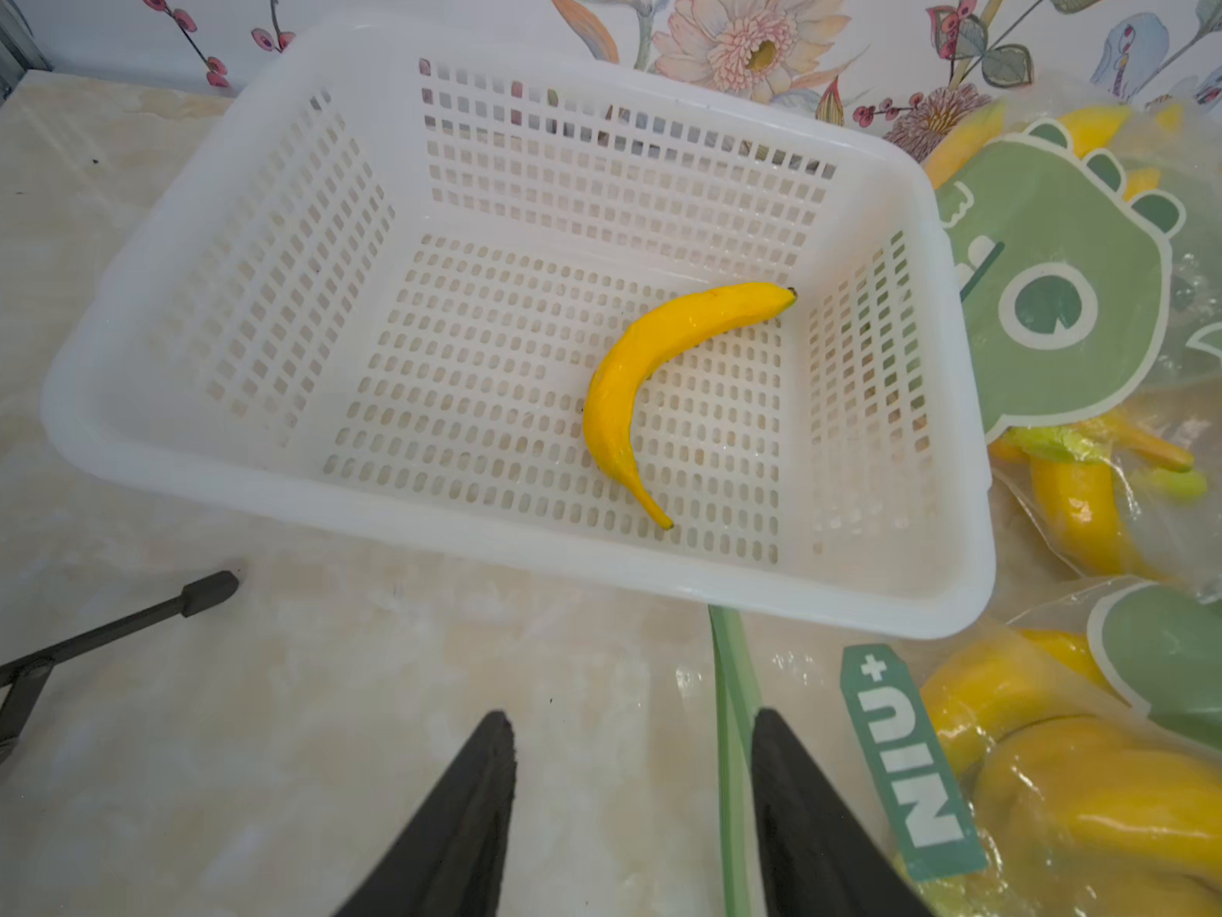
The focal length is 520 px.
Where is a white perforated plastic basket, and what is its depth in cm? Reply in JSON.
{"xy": [460, 534], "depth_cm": 17.6}
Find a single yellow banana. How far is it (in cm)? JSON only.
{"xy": [620, 388], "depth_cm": 28.9}
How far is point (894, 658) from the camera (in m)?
0.189
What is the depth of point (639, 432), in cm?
31.7
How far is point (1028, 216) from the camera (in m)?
0.274
